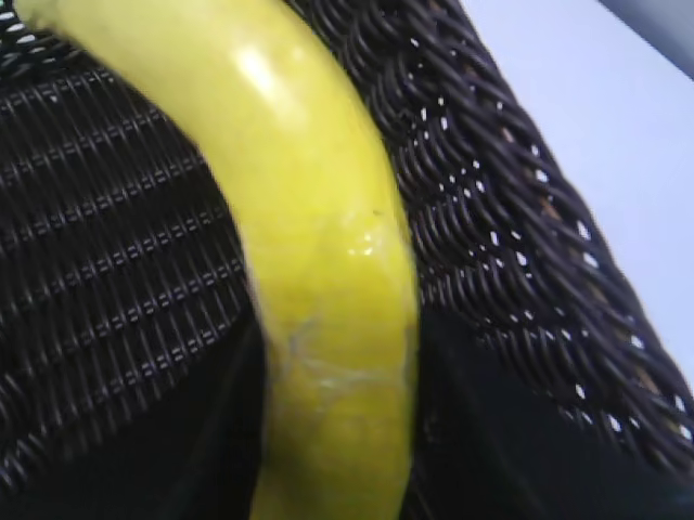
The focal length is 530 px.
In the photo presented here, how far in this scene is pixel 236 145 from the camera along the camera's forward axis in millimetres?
94

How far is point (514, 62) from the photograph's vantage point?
0.242 meters

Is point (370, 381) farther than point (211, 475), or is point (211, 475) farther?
point (370, 381)

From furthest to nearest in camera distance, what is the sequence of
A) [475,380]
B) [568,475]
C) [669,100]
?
1. [669,100]
2. [475,380]
3. [568,475]

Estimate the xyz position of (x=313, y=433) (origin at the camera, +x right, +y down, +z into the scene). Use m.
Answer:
(-0.007, 0.036, 0.099)

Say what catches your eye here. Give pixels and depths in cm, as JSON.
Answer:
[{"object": "banana", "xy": [313, 248], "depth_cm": 9.4}]

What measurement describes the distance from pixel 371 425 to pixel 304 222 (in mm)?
40

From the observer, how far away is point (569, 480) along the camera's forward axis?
61 mm

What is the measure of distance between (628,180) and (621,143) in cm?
1.8

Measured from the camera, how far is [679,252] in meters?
0.228

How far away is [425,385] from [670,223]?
179 millimetres

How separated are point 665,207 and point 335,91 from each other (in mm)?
196

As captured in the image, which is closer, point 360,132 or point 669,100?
point 360,132

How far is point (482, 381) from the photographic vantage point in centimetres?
8.6

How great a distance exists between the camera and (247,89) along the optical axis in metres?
0.091

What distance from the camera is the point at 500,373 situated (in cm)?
9.0

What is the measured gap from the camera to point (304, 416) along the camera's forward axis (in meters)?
0.099

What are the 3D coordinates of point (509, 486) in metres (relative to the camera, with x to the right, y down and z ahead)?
(0.018, 0.028, 0.062)
